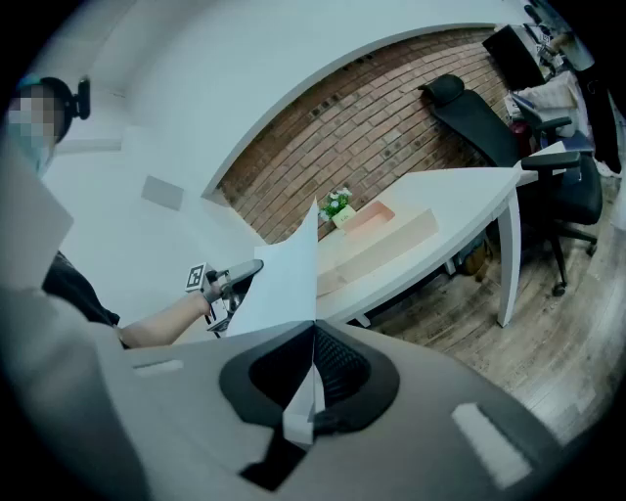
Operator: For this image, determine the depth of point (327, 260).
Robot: 56.9 centimetres
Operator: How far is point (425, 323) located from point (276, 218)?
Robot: 110.8 centimetres
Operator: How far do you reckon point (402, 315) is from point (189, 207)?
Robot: 144.2 centimetres
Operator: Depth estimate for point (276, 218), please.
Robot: 84.3 centimetres
